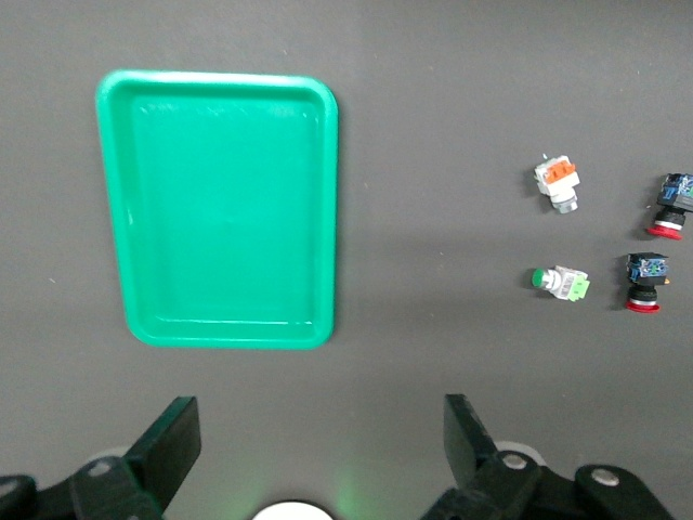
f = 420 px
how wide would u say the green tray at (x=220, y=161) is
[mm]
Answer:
262 mm
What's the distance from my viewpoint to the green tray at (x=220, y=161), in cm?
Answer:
50.3 cm
